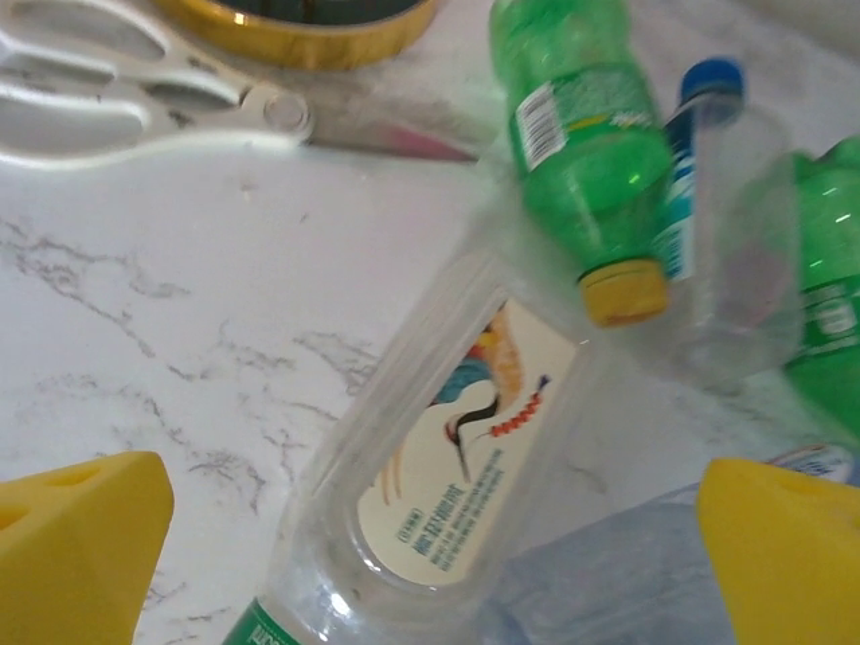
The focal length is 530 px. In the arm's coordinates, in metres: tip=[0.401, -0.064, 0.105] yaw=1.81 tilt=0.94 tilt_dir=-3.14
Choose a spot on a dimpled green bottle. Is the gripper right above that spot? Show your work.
Dimpled green bottle: at (593, 153)
Spot straight below the gripper: (390, 495)
Gap right in the picture ≈ 0.072 m
Gap up in the picture ≈ 0.122 m
Picture right, in the arm's axes = (cos(yaw), sin(yaw)) = (cos(1.81), sin(1.81)) = (-0.237, 0.972)
Picture up, in the arm's axes = (-sin(yaw), cos(yaw)) = (-0.972, -0.237)
Move = gap right × picture right + gap up × picture up = 0.072 × (-0.237, 0.972) + 0.122 × (-0.972, -0.237) = (-0.136, 0.041) m
Goal = tip + move = (0.401, -0.064) + (-0.136, 0.041) = (0.265, -0.023) m
Distance to move = √((-0.136)² + 0.041²) = 0.142 m
Lined up (within 0.02 m)? 0.142 ≥ 0.02, so no
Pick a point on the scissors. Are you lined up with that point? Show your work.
Scissors: at (61, 70)
Spot straight below the gripper: (390, 495)
Gap right in the picture ≈ -0.122 m
Gap up in the picture ≈ 0.150 m
Picture right, in the arm's axes = (cos(yaw), sin(yaw)) = (cos(1.81), sin(1.81)) = (-0.237, 0.972)
Picture up, in the arm's axes = (-sin(yaw), cos(yaw)) = (-0.972, -0.237)
Move = gap right × picture right + gap up × picture up = -0.122 × (-0.237, 0.972) + 0.150 × (-0.972, -0.237) = (-0.117, -0.154) m
Goal = tip + move = (0.401, -0.064) + (-0.117, -0.154) = (0.284, -0.218) m
Distance to move = √((-0.117)² + (-0.154)²) = 0.193 m
Lined up (within 0.02 m)? 0.193 ≥ 0.02, so no
